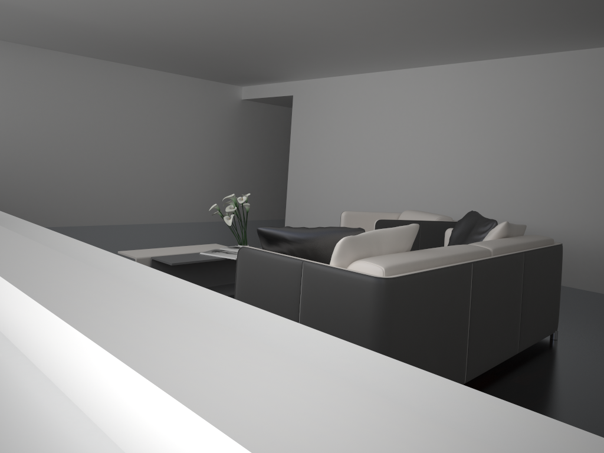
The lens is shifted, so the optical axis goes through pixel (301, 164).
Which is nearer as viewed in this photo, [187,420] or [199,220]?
[187,420]

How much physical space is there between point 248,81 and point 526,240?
6.46 m

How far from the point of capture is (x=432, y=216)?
4.96 metres

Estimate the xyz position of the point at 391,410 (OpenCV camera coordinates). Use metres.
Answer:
(0.06, 0.15, 0.33)

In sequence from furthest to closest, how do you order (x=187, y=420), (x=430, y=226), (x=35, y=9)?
1. (x=35, y=9)
2. (x=430, y=226)
3. (x=187, y=420)

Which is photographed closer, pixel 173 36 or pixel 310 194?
pixel 173 36

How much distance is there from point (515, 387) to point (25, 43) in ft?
23.0

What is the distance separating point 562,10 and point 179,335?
467cm

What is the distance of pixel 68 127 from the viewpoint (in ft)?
24.6

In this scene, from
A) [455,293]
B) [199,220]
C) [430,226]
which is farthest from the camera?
[199,220]

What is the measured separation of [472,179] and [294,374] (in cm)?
626

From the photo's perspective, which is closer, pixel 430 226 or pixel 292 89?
pixel 430 226

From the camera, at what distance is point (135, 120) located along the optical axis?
822 cm

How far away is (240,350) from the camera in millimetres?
414

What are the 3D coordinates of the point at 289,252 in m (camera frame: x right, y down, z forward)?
(-0.06, 0.42, 2.49)

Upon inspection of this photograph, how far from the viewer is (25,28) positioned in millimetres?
6078

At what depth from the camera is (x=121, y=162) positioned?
809 cm

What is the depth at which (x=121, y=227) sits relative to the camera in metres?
7.84

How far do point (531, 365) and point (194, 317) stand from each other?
3.12 m

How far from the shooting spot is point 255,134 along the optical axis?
32.5 ft

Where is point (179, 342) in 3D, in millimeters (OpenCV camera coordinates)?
(-100, 145, 423)

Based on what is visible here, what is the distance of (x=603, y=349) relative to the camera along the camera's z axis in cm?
344

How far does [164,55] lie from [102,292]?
704cm
